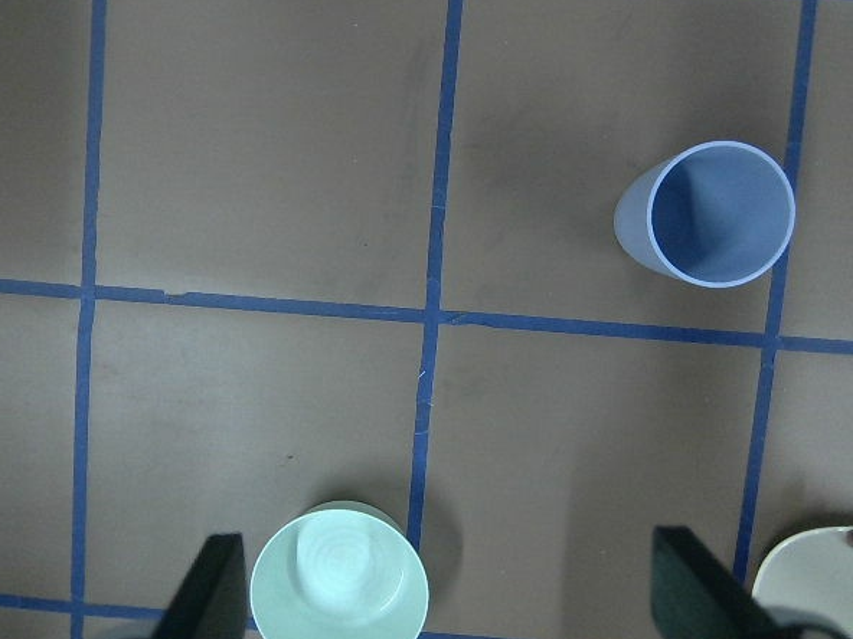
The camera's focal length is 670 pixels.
what sideways move puts the gripper in line with the free cup near (709,218)?
=> right 0.192 m
How big a vertical shift, in the end effector's frame, aims the gripper at the free cup near (709,218)?
=> up 0.082 m
Tell me how much farther the gripper must advance to line up with the free cup near (709,218).
=> 0.287 m
